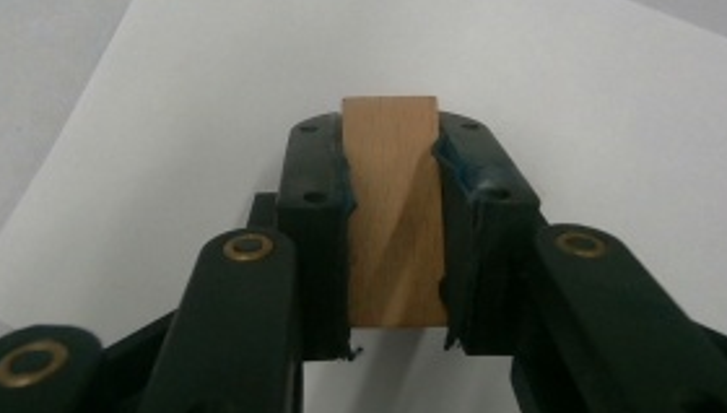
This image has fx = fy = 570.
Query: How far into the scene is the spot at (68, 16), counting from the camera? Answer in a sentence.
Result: In this image, the depth of the spot at (68, 16) is roughly 11.4 centimeters.
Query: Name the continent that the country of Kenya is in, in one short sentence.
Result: Kenya is in Africa.
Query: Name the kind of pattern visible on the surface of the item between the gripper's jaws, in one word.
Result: Grain
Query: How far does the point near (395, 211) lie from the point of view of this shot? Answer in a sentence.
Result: The camera sees the point near (395, 211) at a depth of 9.6 centimeters.
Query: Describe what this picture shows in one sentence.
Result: A black two-jawed gripper holds a plain rectangular wooden block above a white, paper-like surface.
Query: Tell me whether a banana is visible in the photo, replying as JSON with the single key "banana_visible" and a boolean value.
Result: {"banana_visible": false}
